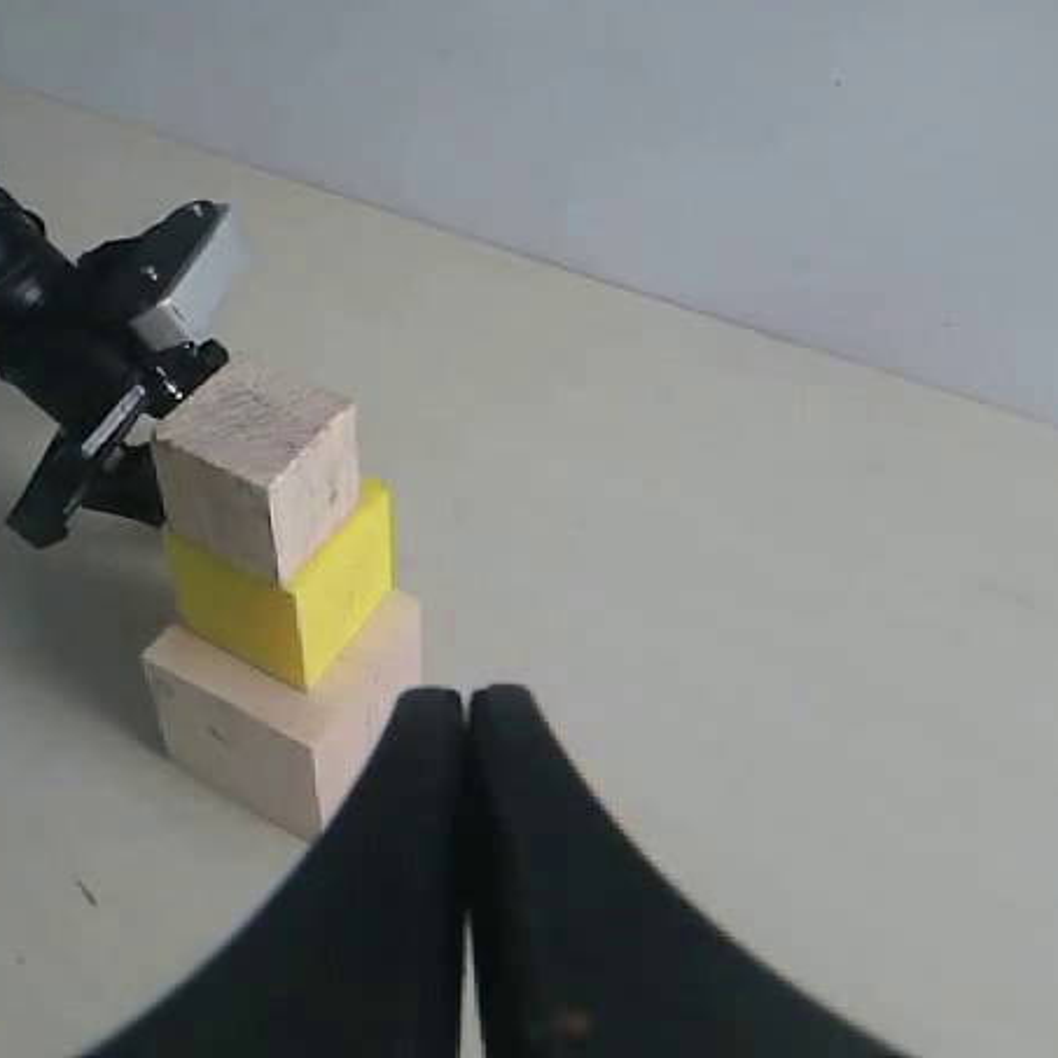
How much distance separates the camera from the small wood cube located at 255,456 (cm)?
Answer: 37.0cm.
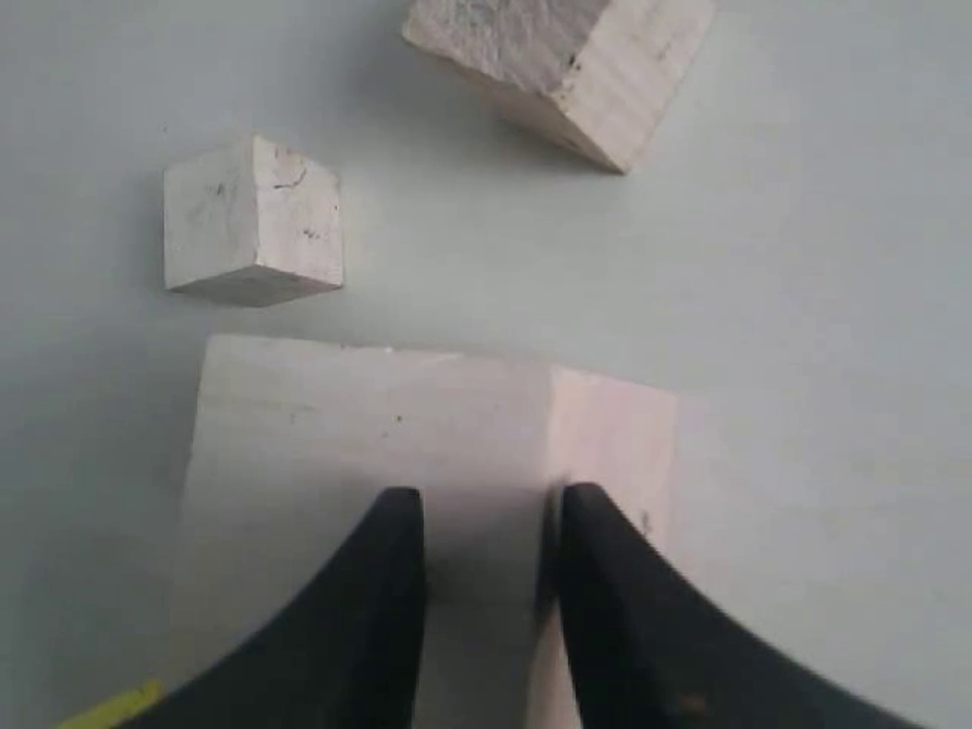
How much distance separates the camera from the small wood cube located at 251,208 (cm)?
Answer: 21.5cm.
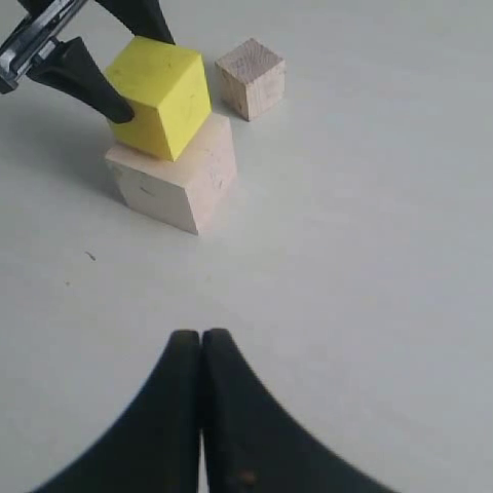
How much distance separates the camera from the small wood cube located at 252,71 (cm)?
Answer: 49.3cm.
